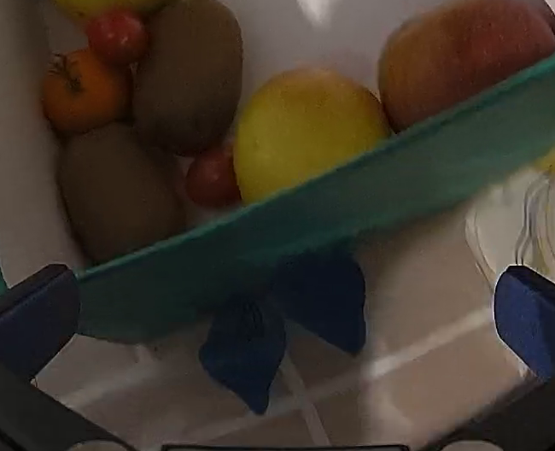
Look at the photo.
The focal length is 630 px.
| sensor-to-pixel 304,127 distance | 8.3 inches |
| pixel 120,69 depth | 10.4 inches |
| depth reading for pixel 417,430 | 9.4 inches |
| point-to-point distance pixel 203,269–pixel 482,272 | 4.7 inches |
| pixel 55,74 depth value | 10.3 inches |
